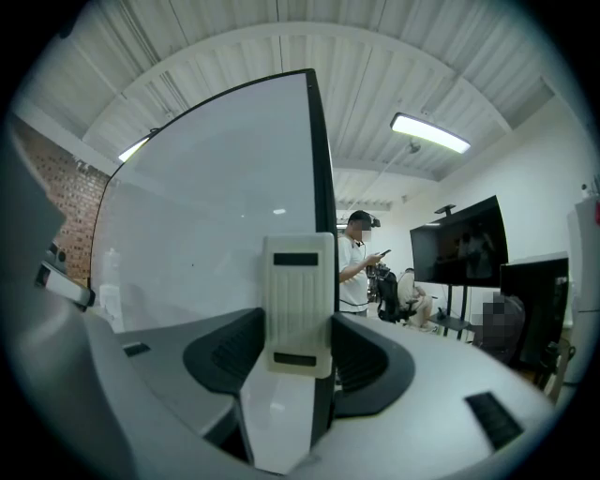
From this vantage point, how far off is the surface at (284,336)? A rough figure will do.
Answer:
91 mm
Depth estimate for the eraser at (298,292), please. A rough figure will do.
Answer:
94 mm
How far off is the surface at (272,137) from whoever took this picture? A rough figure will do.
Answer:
178 mm
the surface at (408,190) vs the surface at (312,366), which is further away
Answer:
The surface at (408,190)
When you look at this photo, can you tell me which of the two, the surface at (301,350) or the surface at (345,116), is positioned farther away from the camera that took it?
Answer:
The surface at (345,116)
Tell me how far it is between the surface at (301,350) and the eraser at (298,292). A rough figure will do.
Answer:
47 mm
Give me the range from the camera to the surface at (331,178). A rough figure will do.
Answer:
148 mm
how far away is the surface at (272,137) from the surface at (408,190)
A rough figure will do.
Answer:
4040 mm
